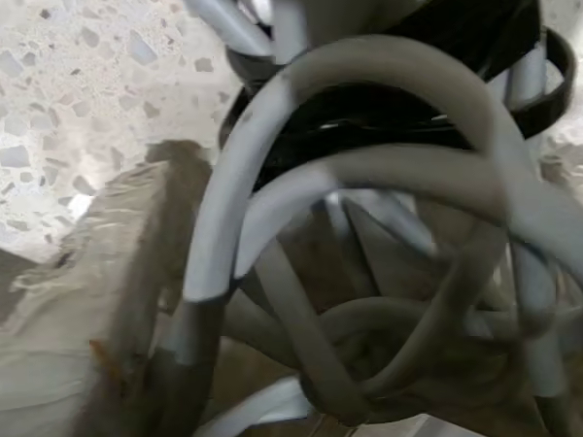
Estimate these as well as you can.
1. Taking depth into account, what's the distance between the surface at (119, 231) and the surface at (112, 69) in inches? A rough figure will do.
2
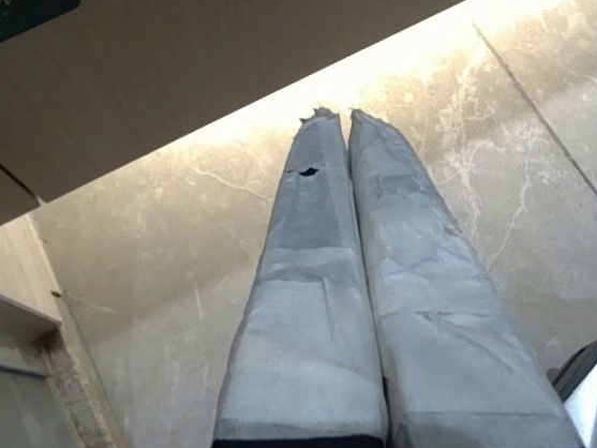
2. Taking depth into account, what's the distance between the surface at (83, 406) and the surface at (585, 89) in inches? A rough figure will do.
26
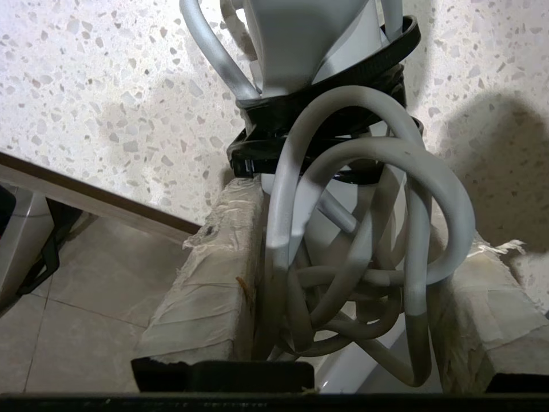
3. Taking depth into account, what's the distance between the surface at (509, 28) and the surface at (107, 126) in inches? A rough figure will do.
7
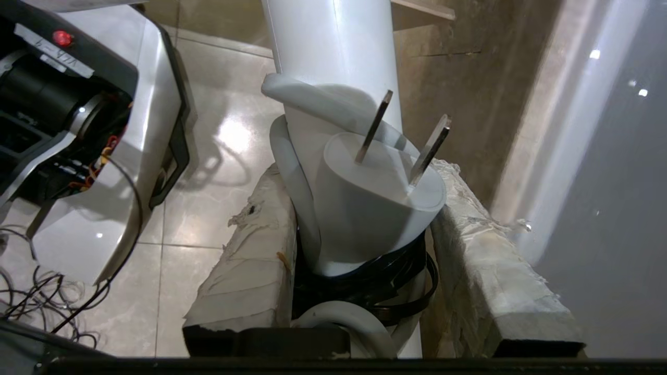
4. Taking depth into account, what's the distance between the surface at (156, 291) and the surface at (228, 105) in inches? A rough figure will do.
24
